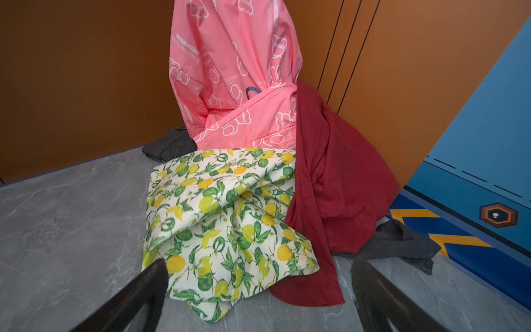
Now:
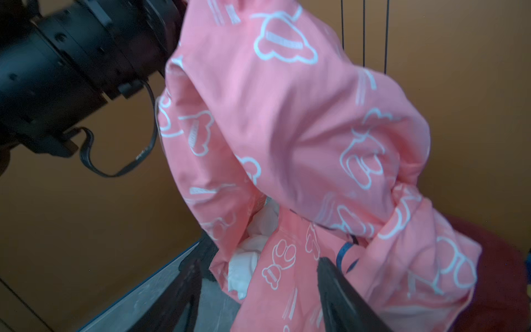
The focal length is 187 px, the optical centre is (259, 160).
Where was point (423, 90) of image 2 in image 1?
[392, 54]
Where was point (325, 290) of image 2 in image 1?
on the gripper
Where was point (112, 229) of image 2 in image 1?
[72, 93]
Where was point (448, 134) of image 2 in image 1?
[394, 96]
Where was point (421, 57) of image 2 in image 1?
[402, 22]
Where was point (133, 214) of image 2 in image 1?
[98, 86]
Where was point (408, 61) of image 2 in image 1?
[392, 23]
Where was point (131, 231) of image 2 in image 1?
[93, 104]
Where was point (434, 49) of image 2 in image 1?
[413, 18]
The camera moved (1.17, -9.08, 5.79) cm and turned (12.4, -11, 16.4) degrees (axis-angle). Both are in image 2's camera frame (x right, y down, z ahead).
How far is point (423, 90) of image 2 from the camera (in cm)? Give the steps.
Same point in image 1: (392, 54)
Lens distortion: small, but non-square pixels can throw off triangulation
Depth by eye ≈ 30.7 cm
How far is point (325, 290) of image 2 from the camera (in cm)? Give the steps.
Same point in image 1: it moves with the camera, so can't triangulate
Depth by eye ≈ 8.4 cm
